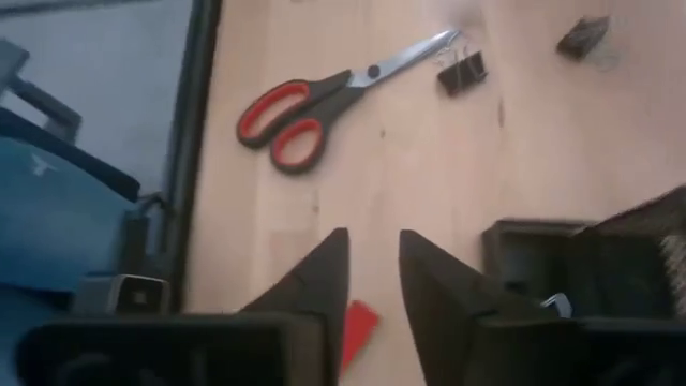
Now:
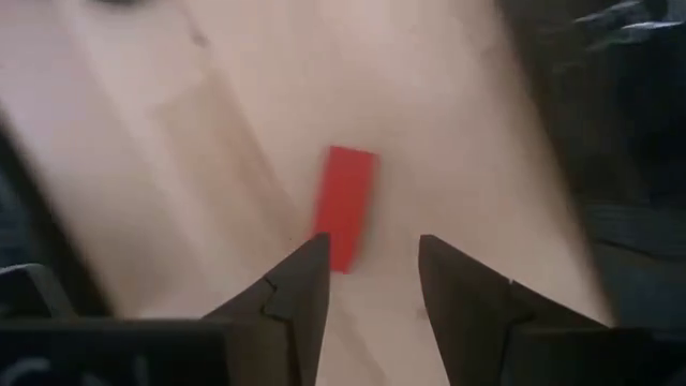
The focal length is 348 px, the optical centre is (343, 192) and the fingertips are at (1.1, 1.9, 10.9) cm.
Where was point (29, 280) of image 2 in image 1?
[160, 288]
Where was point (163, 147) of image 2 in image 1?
[266, 251]
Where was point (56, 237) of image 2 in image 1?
[181, 271]
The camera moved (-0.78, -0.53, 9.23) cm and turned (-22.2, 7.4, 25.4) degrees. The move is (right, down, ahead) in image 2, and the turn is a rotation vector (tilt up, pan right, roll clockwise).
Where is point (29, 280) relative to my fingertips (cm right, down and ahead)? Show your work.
Same point in image 1: (160, 288)
Lens distortion: small
Corrected for the turn = (160, 288) rotated by (22.2, -7.4, -25.4) degrees = (147, 235)
Parallax in x = 147 - 29 = 118 px
Pixels from centre = 147 - 343 = -196 px
Depth = (focal length · move right - pixels from centre · move ahead) / parallax = (348 · (-0.78) - (-196) · 9.23) / 118 = (-271.44 - (-1809.08)) / 118 = 1537.64 / 118 = 13.0 cm
Right of the camera ≈ -11.9 cm
Down from the camera ≈ 3.3 cm
Offset = (right, down, depth) - fingertips = (-11.9, 3.3, 13.0) - (1.1, 1.9, 10.9) = (-13.0, 1.4, 2.1) cm
If I closed now, would that point be between the fingertips? no
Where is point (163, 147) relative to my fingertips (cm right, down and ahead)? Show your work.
Same point in image 1: (266, 251)
Lens distortion: small
Corrected for the turn = (266, 251) rotated by (22.2, -7.4, -25.4) degrees = (223, 157)
Parallax in x = 223 - 163 = 60 px
Pixels from centre = 223 - 343 = -120 px
Depth = (focal length · move right - pixels from centre · move ahead) / parallax = (348 · (-0.78) - (-120) · 9.23) / 60 = (-271.44 - (-1107.6)) / 60 = 836.16 / 60 = 13.9 cm
Right of the camera = (x - centre x) · depth / focal length = (163 - 343) · 13.9 / 348 = -7.2 cm
Down from the camera = (y - centre y) · depth / focal length = (147 - 192) · 13.9 / 348 = -1.8 cm
Offset = (right, down, depth) - fingertips = (-7.2, -1.8, 13.9) - (1.1, 1.9, 10.9) = (-8.3, -3.7, 3.0) cm
If I closed now, would that point be between the fingertips? no
